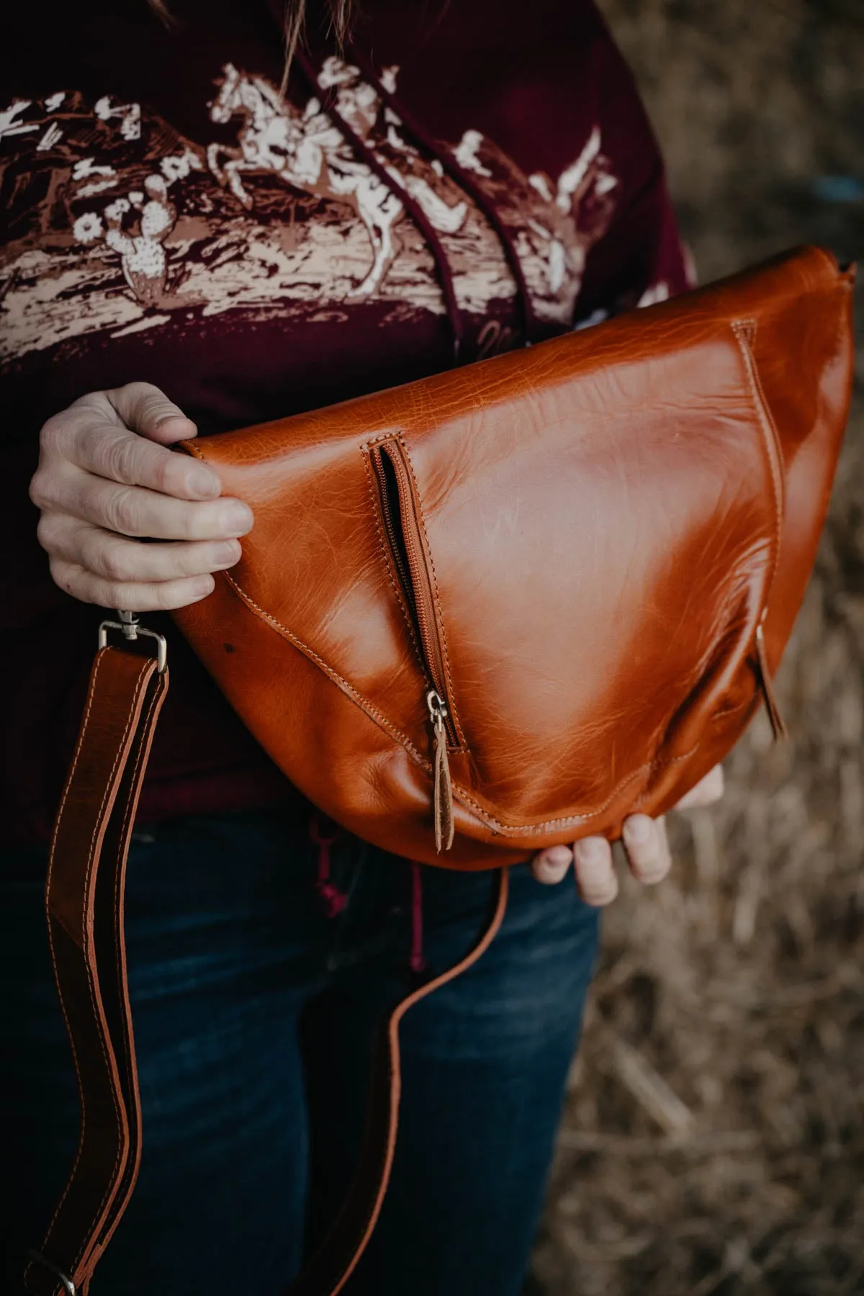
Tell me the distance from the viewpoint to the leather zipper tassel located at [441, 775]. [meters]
0.603 m
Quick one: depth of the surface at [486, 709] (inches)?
23.9 in
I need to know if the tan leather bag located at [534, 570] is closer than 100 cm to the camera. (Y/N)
Y
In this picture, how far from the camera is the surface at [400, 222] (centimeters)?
64.8 cm
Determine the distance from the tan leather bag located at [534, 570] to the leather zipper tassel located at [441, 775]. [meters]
0.096 m
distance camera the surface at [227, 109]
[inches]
24.6 in
